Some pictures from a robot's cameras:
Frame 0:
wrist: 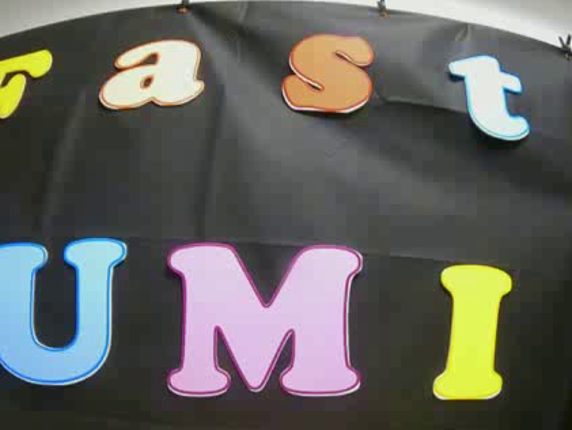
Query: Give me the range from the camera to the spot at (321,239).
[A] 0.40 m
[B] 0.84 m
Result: [B]
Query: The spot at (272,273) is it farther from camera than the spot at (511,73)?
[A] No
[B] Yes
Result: [A]
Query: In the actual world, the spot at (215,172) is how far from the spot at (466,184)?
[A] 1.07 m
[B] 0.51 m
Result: [B]
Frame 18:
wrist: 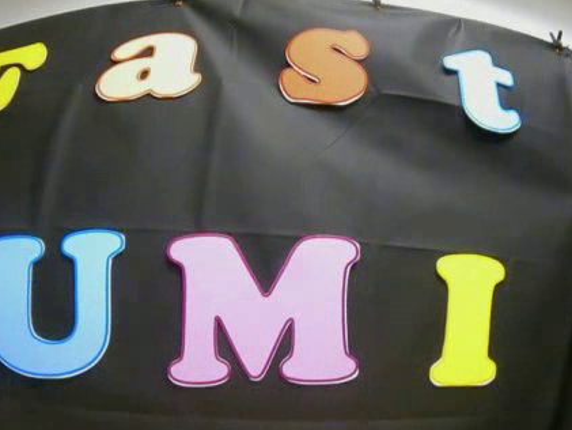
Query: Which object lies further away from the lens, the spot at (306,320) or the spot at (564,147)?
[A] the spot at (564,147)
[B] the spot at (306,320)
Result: [A]
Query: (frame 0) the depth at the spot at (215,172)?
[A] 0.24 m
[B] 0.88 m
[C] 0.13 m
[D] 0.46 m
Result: [B]
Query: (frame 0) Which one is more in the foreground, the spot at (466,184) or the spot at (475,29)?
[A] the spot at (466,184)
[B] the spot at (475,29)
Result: [A]
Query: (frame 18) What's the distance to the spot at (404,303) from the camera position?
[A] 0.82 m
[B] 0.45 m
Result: [A]
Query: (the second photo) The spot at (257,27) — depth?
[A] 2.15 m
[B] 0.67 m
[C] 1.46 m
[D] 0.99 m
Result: [D]
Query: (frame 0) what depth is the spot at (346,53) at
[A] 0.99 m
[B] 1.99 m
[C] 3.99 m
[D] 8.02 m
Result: [A]
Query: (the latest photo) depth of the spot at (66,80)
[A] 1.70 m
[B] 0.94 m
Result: [B]
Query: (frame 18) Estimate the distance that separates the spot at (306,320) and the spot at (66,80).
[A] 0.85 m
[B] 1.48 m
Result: [A]
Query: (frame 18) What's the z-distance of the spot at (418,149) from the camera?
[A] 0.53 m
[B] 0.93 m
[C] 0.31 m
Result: [B]
